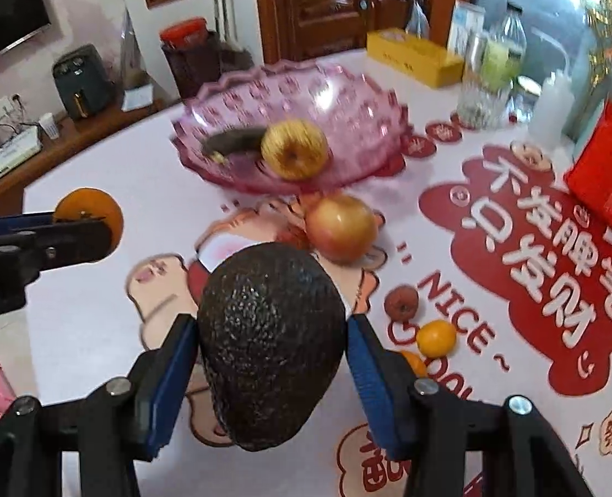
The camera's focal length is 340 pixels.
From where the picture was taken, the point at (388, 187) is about 39 centimetres away.
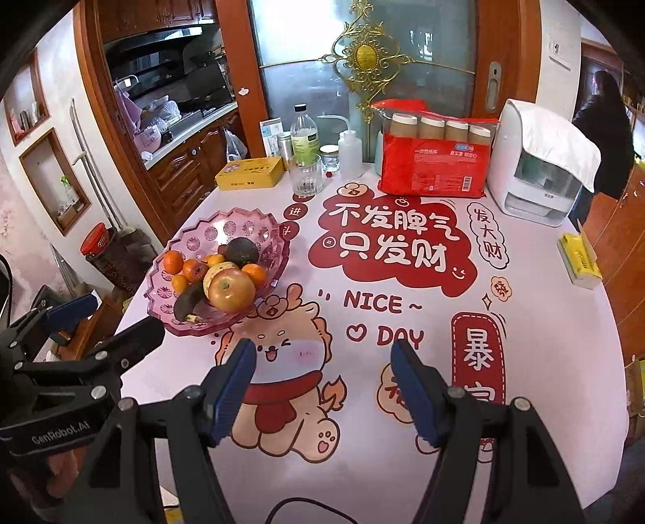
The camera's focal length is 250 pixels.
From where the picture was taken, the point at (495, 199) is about 52 centimetres away.
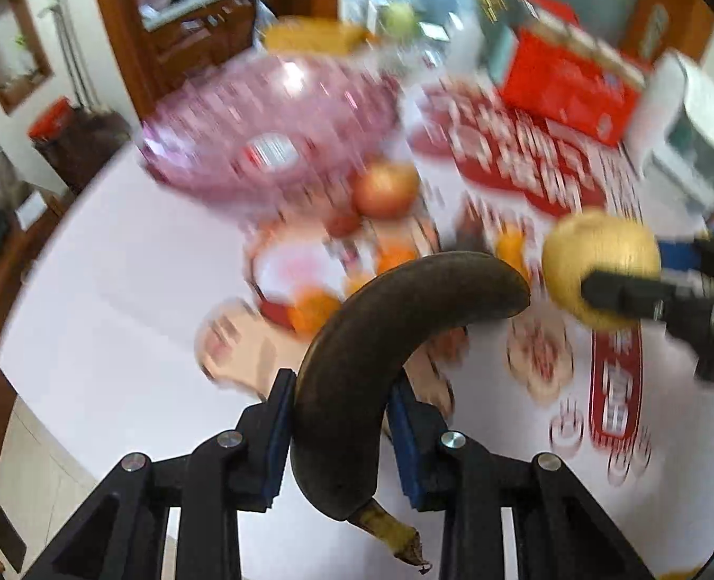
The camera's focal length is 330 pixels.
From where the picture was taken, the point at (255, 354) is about 24 centimetres away.
